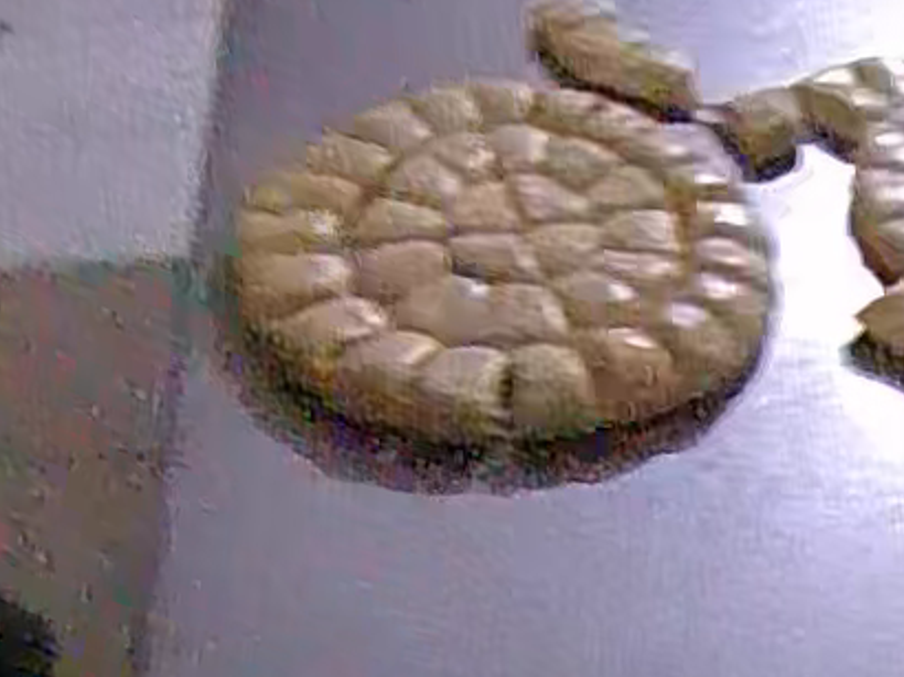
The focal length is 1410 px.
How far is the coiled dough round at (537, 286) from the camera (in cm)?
72.2
